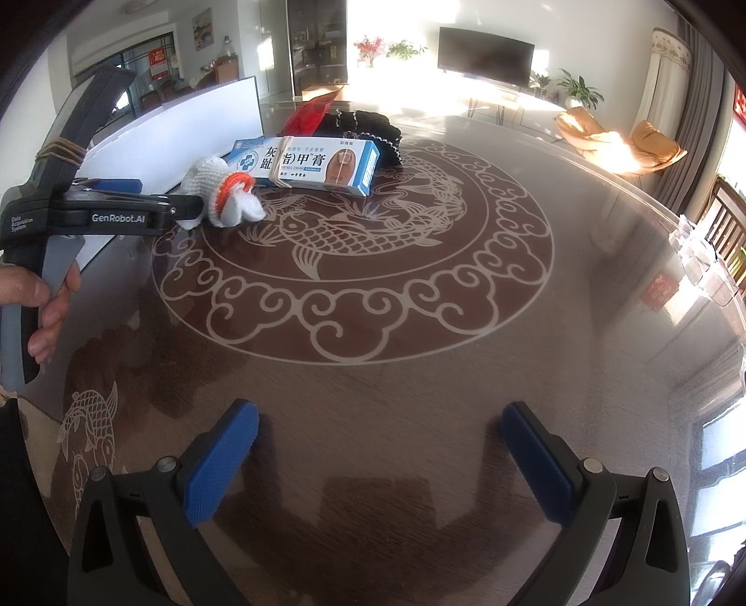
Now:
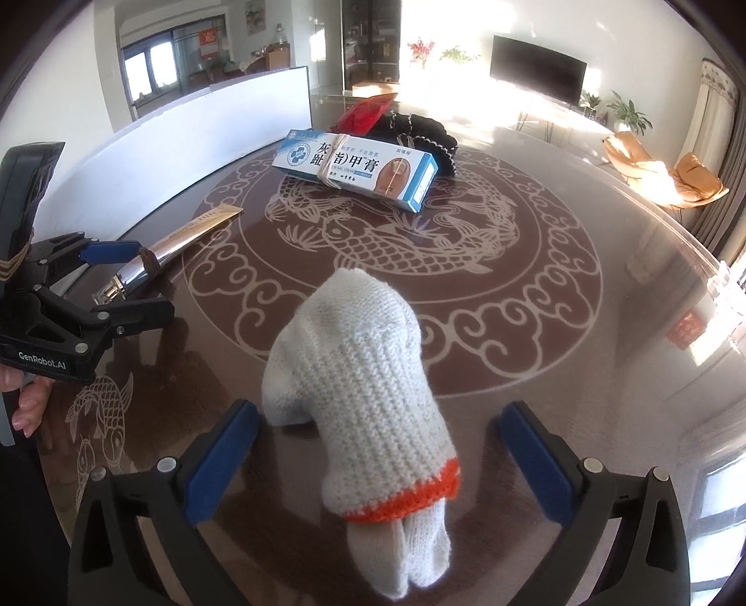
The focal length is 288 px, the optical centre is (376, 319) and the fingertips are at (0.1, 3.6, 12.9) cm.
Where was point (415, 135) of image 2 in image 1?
[361, 131]
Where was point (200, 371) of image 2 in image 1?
[179, 369]
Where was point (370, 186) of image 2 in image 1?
[320, 179]
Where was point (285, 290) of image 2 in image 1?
[249, 283]
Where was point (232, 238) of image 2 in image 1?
[196, 245]
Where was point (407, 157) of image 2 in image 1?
[350, 147]
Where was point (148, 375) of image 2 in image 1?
[130, 381]
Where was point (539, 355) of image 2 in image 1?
[495, 312]
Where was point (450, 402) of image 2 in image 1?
[413, 363]
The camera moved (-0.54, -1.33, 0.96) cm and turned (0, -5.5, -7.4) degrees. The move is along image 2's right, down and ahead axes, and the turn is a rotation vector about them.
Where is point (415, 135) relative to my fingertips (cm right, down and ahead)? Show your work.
In image 1: (361, 131)
Lens distortion: too large to triangulate
Depth by eye ≈ 24.6 cm
Right of the camera ≈ 4.0 cm
Down from the camera ≈ -18.6 cm
Offset = (right, down, depth) − fingertips = (4.0, -18.6, 24.6) − (0.1, 3.6, 12.9) = (3.9, -22.2, 11.7) cm
Between the fingers? no
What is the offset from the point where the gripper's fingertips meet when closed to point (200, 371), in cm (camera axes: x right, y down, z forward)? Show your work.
In image 1: (179, 369)
Lens distortion: too large to triangulate
Depth by eye ≈ 12.4 cm
Right of the camera ≈ -8.9 cm
Down from the camera ≈ 2.6 cm
Offset = (right, down, depth) − fingertips = (-8.9, 2.6, 12.4) − (0.1, 3.6, 12.9) = (-9.0, -1.0, -0.5) cm
Between the fingers? no
